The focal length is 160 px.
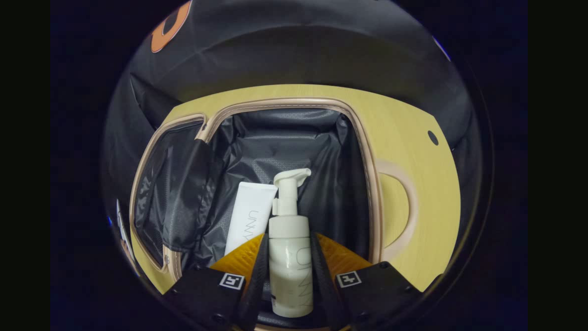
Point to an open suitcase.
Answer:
[289,101]

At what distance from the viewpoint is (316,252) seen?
0.328 ft

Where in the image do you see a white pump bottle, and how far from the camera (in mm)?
(289, 267), 100 mm

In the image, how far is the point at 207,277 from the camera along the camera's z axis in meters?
0.055

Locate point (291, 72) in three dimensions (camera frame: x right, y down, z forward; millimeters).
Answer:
(-5, -333, 438)

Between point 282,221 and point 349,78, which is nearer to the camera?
point 282,221

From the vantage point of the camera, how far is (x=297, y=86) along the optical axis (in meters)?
0.430

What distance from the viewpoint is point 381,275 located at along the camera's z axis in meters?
0.057

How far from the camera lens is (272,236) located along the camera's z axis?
0.383ft

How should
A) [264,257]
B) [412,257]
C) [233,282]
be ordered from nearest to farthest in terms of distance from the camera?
[233,282], [264,257], [412,257]

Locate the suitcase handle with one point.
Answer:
[412,207]

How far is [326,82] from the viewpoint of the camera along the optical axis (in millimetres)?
461

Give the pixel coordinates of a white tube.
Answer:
(249, 217)

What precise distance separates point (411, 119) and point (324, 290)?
0.443m

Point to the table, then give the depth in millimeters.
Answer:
[418, 172], 244 millimeters

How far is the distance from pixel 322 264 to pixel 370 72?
578 mm

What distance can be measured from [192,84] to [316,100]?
17.98 inches

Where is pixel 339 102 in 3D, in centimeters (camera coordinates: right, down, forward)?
(7.9, -12.4, 25.7)

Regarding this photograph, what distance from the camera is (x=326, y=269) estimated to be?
0.252 ft

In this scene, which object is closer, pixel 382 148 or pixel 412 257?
pixel 412 257

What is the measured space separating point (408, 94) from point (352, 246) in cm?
61.2

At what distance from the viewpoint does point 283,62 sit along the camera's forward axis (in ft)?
1.322
